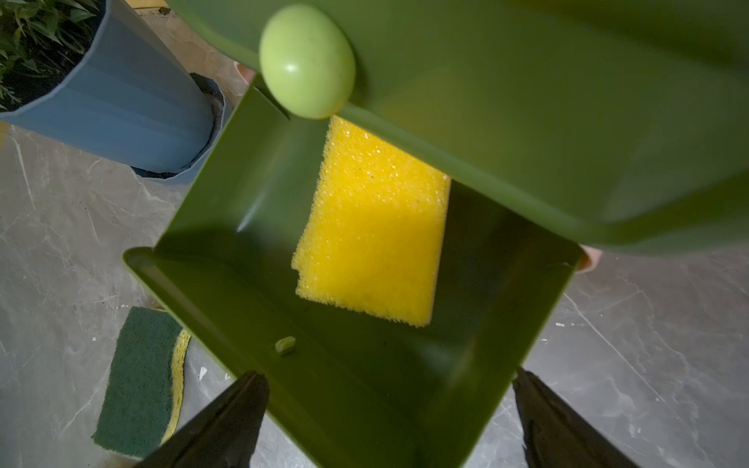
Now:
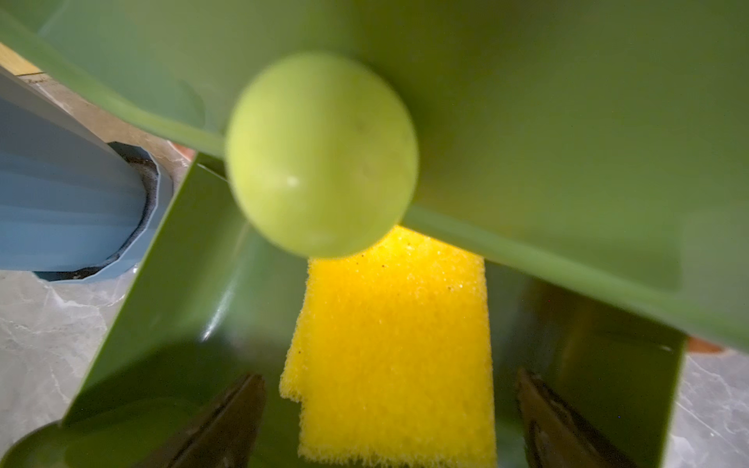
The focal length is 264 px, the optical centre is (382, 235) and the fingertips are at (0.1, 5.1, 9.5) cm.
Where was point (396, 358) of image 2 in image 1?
[370, 241]
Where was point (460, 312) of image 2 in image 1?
[421, 216]
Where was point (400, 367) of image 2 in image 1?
[371, 247]
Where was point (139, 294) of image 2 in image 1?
[208, 178]
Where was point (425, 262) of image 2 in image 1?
[403, 178]
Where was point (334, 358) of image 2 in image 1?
[330, 235]
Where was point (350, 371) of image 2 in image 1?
[337, 245]
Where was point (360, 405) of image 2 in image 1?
[340, 268]
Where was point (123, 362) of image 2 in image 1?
[192, 223]
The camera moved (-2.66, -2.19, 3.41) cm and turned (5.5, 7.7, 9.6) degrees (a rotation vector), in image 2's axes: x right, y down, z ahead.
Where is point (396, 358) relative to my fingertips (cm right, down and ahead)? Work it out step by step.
Match in image 1: (370, 241)
Lens distortion: small, but non-square pixels can throw off triangulation
Depth by eye ≈ 9.4 cm
Right of the camera ≈ 0.5 cm
Down from the camera ≈ 4.1 cm
Offset = (right, down, depth) − fingertips = (0.5, 4.1, 9.4) − (0.1, 5.1, 9.5) = (0.4, -1.0, -0.1) cm
Between the fingers? yes
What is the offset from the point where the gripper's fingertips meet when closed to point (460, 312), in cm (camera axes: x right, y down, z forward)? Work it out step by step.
Match in image 1: (421, 216)
Lens distortion: small
Corrected for the turn = (421, 216) rotated by (-5.5, -7.7, -9.6) degrees = (384, 238)
Shift in x = 384 − 460 = -76 px
Pixels from centre = 384 − 382 = 2 px
Depth = (focal length × move right − pixels from centre × move ahead) ÷ shift = (264 × (-2.66) − 2 × 3.41) ÷ (-76) = (-702.24 − 6.82) ÷ (-76) = -709.06 ÷ (-76) = 9.3 cm
Right of the camera ≈ 2.7 cm
Down from the camera ≈ 2.5 cm
Offset = (right, down, depth) − fingertips = (2.7, 2.5, 9.3) − (0.1, 5.1, 9.5) = (2.6, -2.6, -0.2) cm
Between the fingers? no
